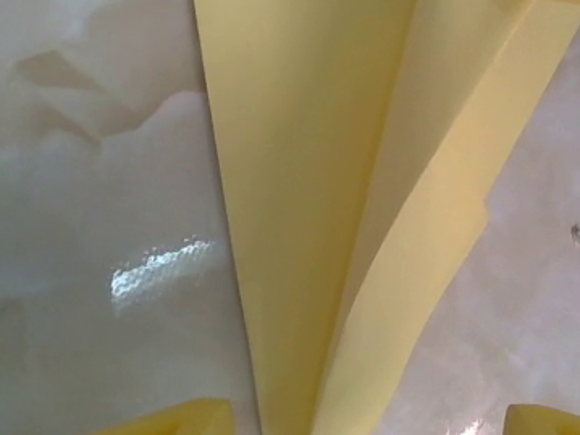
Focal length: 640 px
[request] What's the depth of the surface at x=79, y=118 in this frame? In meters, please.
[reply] It's roughly 0.132 m from the lens.
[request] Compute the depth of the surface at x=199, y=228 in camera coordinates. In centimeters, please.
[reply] That's 13.8 cm.
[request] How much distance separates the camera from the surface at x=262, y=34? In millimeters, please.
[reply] Close to 136 mm.
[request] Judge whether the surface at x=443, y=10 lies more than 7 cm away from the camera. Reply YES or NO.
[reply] YES.
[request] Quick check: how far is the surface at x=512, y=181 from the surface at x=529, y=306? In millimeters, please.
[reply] About 34 mm apart.
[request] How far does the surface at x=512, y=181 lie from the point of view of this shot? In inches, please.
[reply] The surface at x=512, y=181 sits about 6.6 in away.
